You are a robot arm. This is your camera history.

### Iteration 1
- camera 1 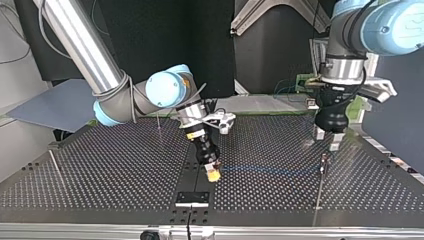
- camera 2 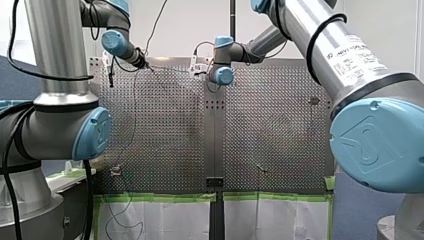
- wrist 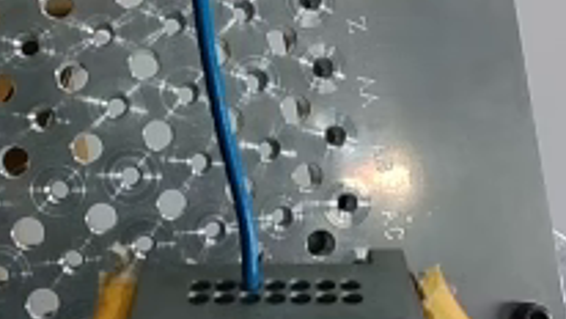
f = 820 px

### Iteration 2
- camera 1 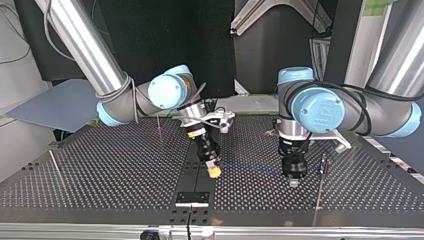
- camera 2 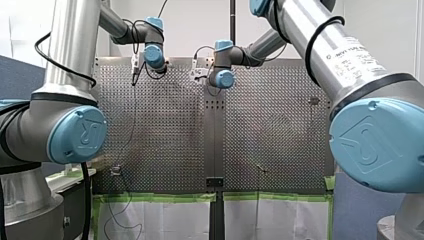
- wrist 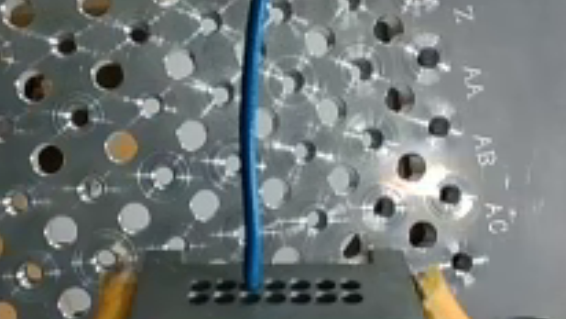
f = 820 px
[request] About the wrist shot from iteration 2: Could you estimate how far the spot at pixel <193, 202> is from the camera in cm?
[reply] 22.9
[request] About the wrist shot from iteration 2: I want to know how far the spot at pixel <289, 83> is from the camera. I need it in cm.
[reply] 23.3
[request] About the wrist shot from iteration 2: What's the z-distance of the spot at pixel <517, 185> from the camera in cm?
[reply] 24.3
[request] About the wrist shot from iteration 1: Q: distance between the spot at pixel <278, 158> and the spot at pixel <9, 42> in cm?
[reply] 8.0
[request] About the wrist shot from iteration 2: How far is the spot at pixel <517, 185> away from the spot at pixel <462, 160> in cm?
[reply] 1.8
